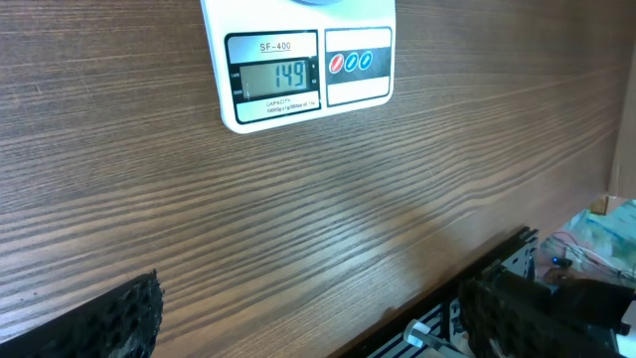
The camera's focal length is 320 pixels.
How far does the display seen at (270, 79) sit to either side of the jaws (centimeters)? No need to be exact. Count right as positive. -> -3
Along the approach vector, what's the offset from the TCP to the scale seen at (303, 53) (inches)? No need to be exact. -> 6
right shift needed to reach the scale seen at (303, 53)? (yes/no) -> no
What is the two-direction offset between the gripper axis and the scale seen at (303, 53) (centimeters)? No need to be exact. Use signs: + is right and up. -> [-1, 5]
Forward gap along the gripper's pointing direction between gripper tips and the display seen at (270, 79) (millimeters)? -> 149
